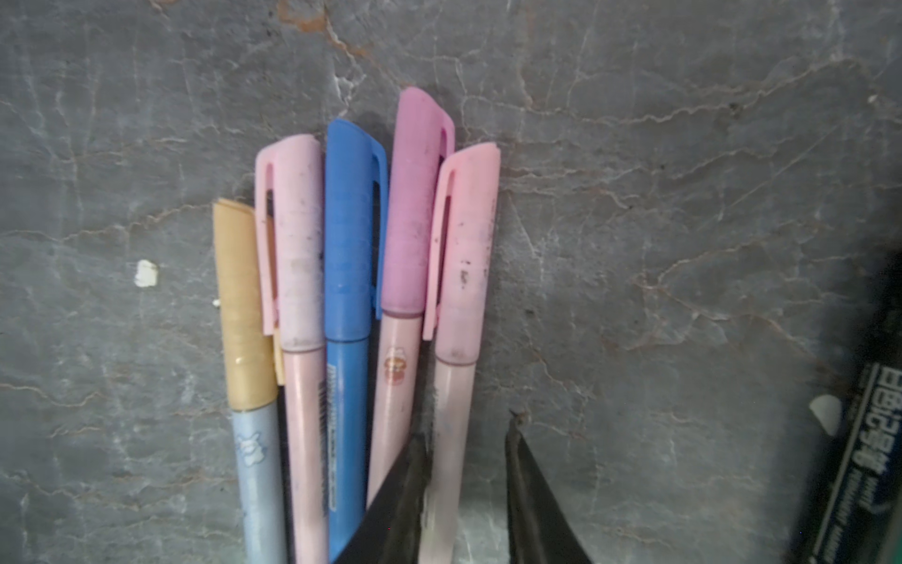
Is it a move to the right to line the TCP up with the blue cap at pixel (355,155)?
No.

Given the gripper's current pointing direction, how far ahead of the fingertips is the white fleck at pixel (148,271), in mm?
The white fleck at pixel (148,271): 34 millimetres.

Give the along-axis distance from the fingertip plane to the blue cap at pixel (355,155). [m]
Around 0.032 metres to go.

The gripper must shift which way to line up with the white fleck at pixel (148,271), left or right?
I'd say left.

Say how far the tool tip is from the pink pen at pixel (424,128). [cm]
About 8.8 centimetres from the pink pen at pixel (424,128).

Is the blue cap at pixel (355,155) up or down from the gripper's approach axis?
In gripper coordinates, pointing straight at the blue cap at pixel (355,155) requires the gripper to move up.

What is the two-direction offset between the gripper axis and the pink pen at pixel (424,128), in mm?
In the gripper frame, pointing the fingers straight at the pink pen at pixel (424,128) calls for a shift of 9 millimetres left and 81 millimetres up.

